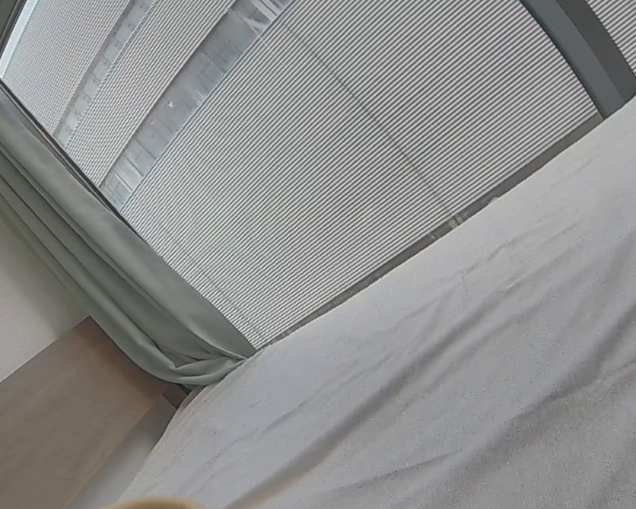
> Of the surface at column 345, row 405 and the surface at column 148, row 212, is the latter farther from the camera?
Yes.
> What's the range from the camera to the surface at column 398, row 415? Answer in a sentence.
The camera is separated from the surface at column 398, row 415 by 0.490 metres.
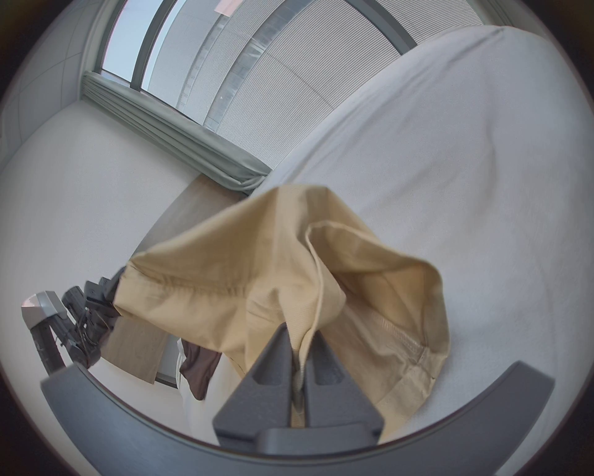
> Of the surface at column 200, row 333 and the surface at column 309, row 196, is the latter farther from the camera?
No.
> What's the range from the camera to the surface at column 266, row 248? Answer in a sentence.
The camera is separated from the surface at column 266, row 248 by 0.178 metres.
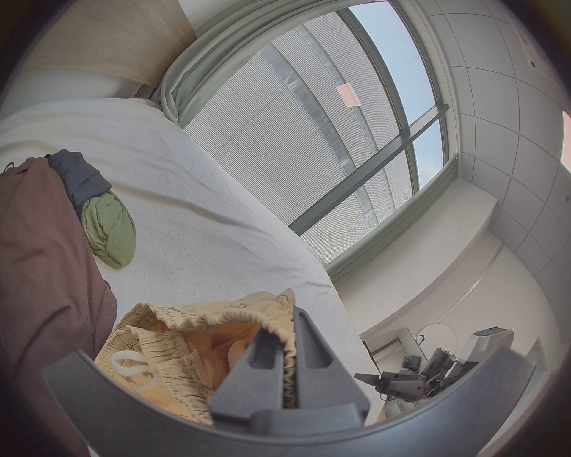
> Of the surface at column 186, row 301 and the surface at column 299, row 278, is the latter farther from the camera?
Yes.
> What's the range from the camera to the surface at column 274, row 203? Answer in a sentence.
The camera is separated from the surface at column 274, row 203 by 1.426 metres.
